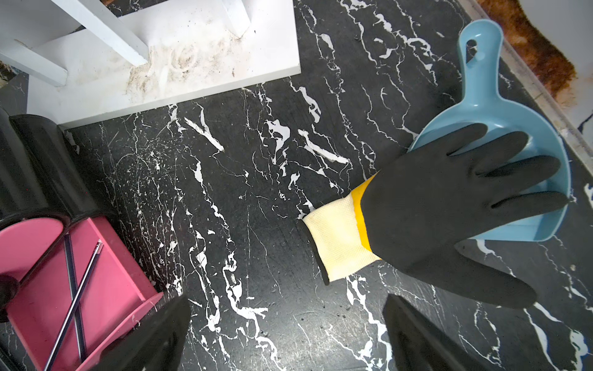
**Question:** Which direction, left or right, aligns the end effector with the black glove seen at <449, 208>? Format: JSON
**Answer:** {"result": "right"}

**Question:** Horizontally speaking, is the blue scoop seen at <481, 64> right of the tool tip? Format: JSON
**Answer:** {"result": true}

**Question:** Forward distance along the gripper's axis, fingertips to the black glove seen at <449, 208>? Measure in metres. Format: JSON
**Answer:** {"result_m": 0.112}

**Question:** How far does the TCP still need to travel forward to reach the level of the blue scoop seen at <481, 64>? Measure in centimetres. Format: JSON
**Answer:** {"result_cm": 17.7}

